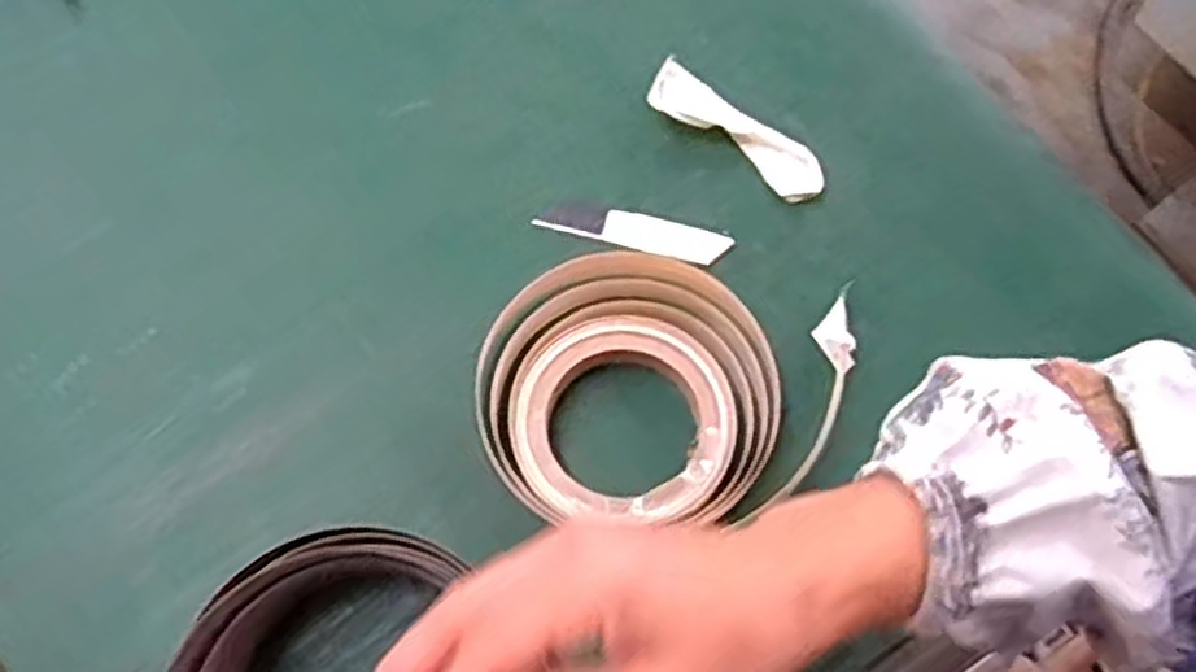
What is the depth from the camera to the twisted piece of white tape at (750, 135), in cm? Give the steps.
Edge pixels: (655, 74), (822, 192)
Physical size across the view ≈ 11.7 cm
Size in pixels = √((822 − 655)² + (192 − 74)²) = 204 px
Focal length ≈ 980 px
Depth = focal length × physical size ÷ size in pixels = 980 × 11.7 ÷ 204 = 56.2 cm
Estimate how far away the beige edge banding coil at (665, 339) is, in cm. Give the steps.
Edge pixels: (474, 386), (782, 386)
Physical size across the view ≈ 15.3 cm
Size in pixels = 782 − 474 = 308 px
Depth = focal length × physical size ÷ size in pixels = 980 × 15.3 ÷ 308 = 48.7 cm
